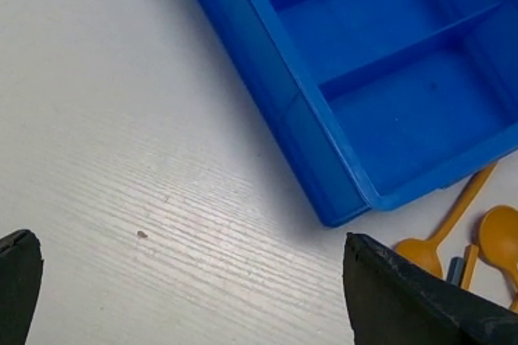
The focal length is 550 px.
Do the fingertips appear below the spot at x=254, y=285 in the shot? No
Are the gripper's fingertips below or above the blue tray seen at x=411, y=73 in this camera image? Below
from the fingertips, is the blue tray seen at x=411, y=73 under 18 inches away Yes
